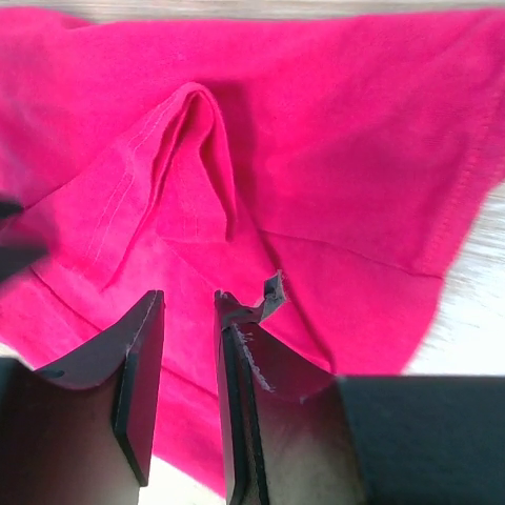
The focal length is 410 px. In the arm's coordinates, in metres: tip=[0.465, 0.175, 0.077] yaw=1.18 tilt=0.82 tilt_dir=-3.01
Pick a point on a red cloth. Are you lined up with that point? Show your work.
Red cloth: pixel (189, 158)
Where the gripper would land if lowered vertically: (236, 275)
Error right in the image ≈ -0.014 m
Error up in the image ≈ 0.052 m
Image right, in the arm's axes = (cos(yaw), sin(yaw)) = (cos(1.18), sin(1.18)) = (0.381, 0.925)
Image up, in the arm's axes = (-sin(yaw), cos(yaw)) = (-0.925, 0.381)
Move = error right × image right + error up × image up = -0.014 × (0.381, 0.925) + 0.052 × (-0.925, 0.381) = (-0.053, 0.007) m
Target = tip + move = (0.465, 0.175) + (-0.053, 0.007) = (0.412, 0.182) m
Distance to move = √((-0.053)² + 0.007²) = 0.053 m
Lined up (within 0.02 m)? 0.053 ≥ 0.02, so no
